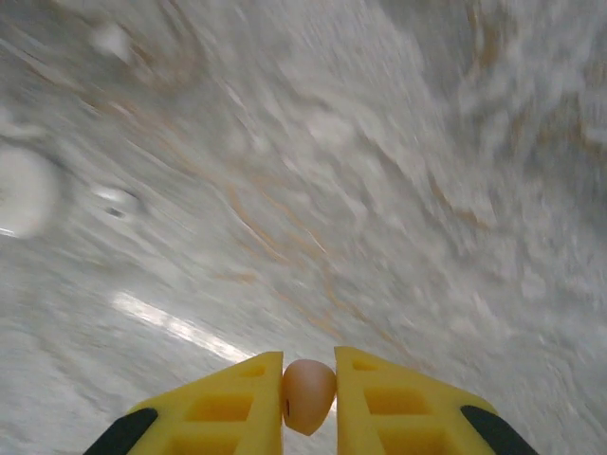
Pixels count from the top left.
What's the distance from my viewpoint to pixel (5, 231), in cm? No need to be exact. -> around 20 cm
What's the distance from my viewpoint to the held earbud at pixel (308, 396), in cm? No need to be exact. -> around 9 cm
What's the distance from my viewpoint to pixel (297, 155), in cm? No need to be exact. -> around 19 cm
What's the distance from my viewpoint to pixel (196, 356), in cm? No need to be exact. -> around 20 cm
What's the distance from my viewpoint to pixel (584, 436), in cm? No need to be exact. -> around 18 cm
What's the distance from my viewpoint to pixel (325, 118), in cm? No need to be exact. -> around 19 cm
How far from the camera would you say pixel (526, 320) is, in cm? No need to be exact. -> around 18 cm
